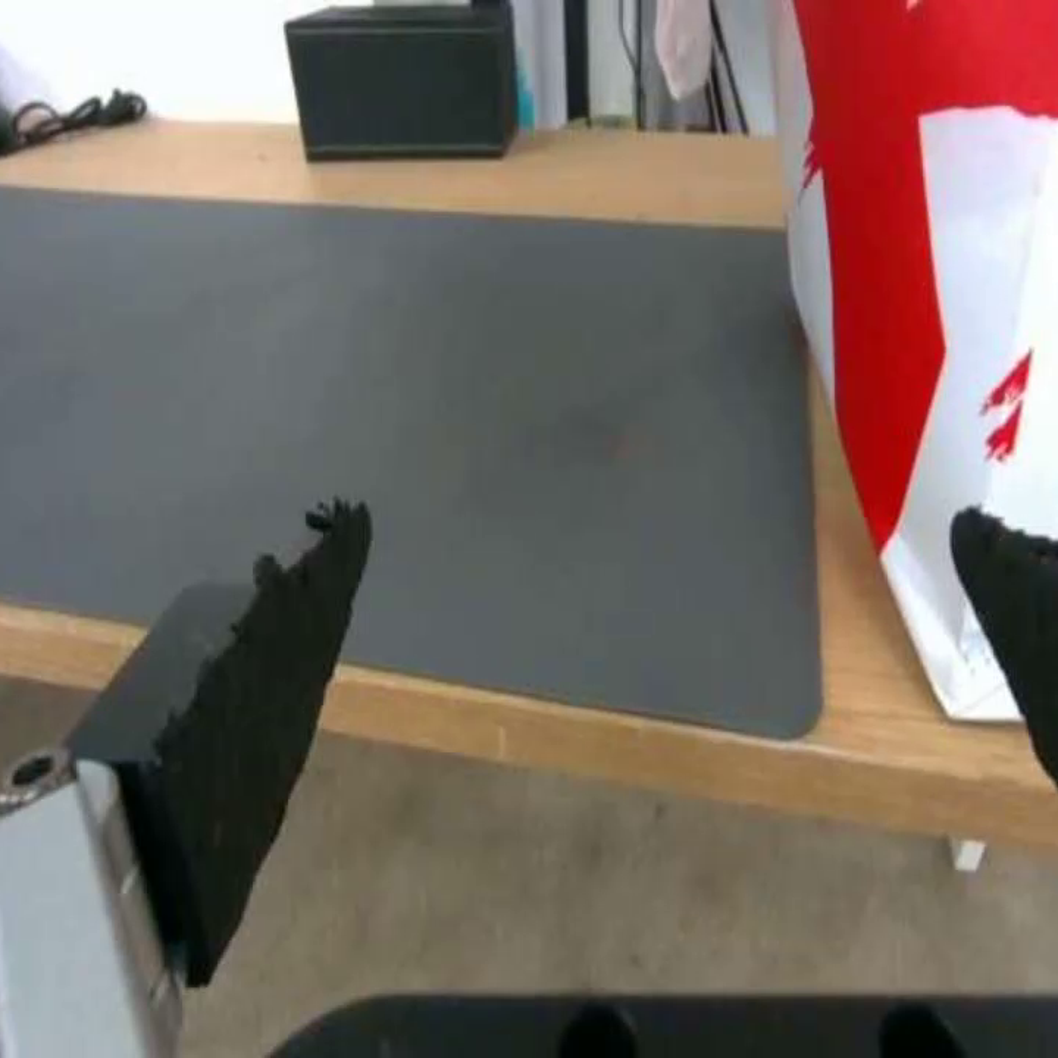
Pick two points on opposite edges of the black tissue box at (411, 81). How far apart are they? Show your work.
Real size ≈ 21.7 cm
Edges: (295, 87), (515, 77)
Size in pixels = sqrt((515 - 295)^2 + (87 - 77)^2) = 220 px
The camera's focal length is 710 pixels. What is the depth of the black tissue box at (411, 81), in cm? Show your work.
Distance from the camera = focal length * real size / size in pixels = 710 * 21.7 / 220 = 70.0 cm
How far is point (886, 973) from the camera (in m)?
0.961
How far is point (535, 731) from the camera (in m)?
0.258
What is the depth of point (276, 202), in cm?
62.5
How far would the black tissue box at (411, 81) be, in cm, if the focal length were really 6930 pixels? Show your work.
Distance from the camera = focal length * real size / size in pixels = 6930 * 21.7 / 220 = 683.5 cm
